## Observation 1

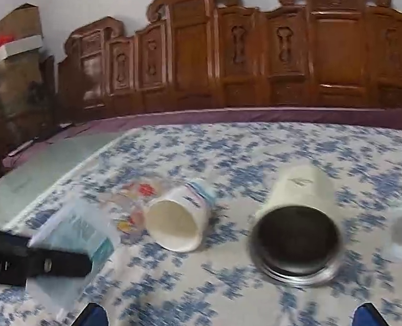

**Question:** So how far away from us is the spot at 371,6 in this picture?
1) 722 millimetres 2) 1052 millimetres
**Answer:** 2)

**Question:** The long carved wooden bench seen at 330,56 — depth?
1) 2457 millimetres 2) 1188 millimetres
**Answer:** 2)

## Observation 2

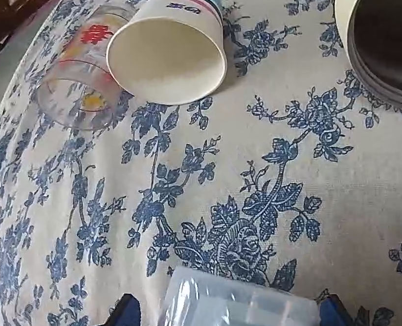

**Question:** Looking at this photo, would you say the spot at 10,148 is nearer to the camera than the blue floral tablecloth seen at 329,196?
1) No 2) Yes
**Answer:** 1)

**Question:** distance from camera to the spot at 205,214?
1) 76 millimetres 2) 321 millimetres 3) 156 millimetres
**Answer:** 3)

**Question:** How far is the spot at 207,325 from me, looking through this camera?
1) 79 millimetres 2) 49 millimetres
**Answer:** 1)

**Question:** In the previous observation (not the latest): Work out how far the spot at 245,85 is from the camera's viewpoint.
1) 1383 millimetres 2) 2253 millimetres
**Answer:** 1)

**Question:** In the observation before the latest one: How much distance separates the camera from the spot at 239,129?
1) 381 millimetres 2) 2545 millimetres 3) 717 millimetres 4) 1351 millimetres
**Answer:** 3)

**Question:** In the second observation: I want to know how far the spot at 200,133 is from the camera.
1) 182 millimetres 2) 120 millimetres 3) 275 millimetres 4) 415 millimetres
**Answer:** 1)

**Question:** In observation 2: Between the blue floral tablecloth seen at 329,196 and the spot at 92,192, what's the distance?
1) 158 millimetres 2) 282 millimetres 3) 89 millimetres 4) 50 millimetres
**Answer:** 1)

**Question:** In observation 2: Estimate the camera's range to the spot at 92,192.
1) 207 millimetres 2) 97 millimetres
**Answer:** 1)

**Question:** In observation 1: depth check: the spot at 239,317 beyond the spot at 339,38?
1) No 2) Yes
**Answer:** 1)

